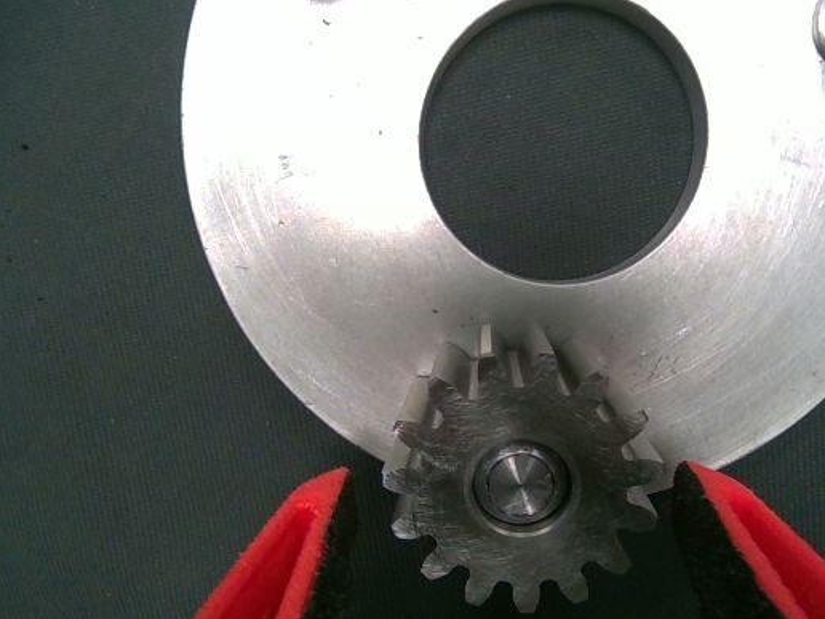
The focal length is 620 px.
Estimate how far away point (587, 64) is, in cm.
11.1
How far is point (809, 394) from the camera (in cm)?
11.5
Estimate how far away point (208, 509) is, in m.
0.130
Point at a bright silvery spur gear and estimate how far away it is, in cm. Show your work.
Location: (518, 467)
Edges: (407, 402), (616, 532)
Size in pixels = sqrt((616 - 407)**2 + (532 - 402)**2) = 246 px
Physical size ~ 3.7 cm
Distance = focal length * physical size / size in pixels = 620 * 3.7 / 246 = 9.3 cm
